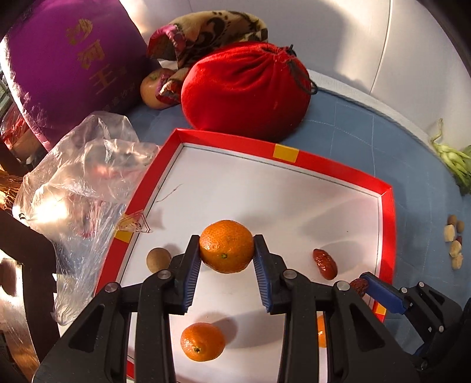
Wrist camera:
Prompt: A laser rangefinder at the camera fires one pulse that strikes both the tangerine at (226, 242) and the red velvet pouch. Does the reflection off the tangerine at (226, 242) come back later?
Response: No.

Prompt: Viewed from the camera, which direction does the red velvet pouch move if it trades places with the wrinkled red date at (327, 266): right or left?
Response: Right.

Prompt: Looking at a see-through print of this image from behind, is the tangerine at (226, 242) to the left or right of the wrinkled red date?
Response: Right.

Prompt: Towing the red velvet pouch and the tangerine at (226, 242) away from the lens together, is the red velvet pouch the trailing one?
Response: No.

